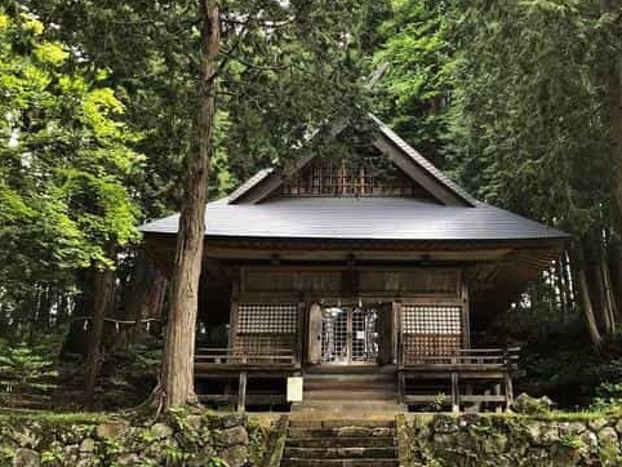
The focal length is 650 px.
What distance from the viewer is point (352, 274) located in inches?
549

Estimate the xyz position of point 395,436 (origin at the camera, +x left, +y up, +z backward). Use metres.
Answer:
(-1.26, -3.00, -9.64)

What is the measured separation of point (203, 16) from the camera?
10.2m

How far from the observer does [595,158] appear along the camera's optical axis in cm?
1235

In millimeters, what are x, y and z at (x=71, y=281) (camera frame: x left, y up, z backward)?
(6353, -1274, -17717)

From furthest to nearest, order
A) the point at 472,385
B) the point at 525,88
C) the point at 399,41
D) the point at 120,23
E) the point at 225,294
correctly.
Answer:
1. the point at 399,41
2. the point at 225,294
3. the point at 472,385
4. the point at 525,88
5. the point at 120,23

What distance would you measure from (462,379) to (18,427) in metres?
7.81

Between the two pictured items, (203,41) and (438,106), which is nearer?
(203,41)

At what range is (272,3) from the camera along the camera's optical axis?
9.36 m

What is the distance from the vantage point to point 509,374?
12.0m

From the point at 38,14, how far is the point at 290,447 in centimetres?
712

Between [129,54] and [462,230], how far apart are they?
6.99 metres

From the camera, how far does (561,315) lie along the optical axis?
69.7ft

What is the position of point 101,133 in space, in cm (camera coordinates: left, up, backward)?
(421, 202, -1323)

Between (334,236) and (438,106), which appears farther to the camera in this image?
(438,106)

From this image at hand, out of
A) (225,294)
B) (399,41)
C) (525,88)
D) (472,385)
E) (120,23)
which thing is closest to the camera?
(120,23)

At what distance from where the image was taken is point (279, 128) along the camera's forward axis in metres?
10.9

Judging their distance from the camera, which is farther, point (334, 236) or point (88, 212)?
point (88, 212)

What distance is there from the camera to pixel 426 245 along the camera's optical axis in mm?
12431

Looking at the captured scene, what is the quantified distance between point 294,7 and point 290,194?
6.15 meters

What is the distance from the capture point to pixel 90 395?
16.6 meters

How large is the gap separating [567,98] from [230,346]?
8200mm

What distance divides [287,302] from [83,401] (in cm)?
635
